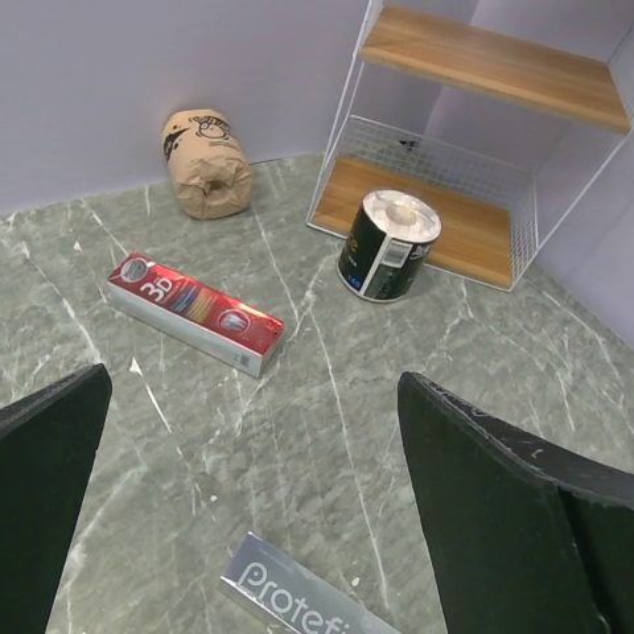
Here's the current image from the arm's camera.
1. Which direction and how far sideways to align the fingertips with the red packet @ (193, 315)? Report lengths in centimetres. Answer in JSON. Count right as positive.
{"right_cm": -8.1}
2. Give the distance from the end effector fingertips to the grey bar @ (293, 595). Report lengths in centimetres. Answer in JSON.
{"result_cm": 31.0}
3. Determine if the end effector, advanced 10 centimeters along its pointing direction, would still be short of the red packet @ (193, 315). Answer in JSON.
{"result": true}
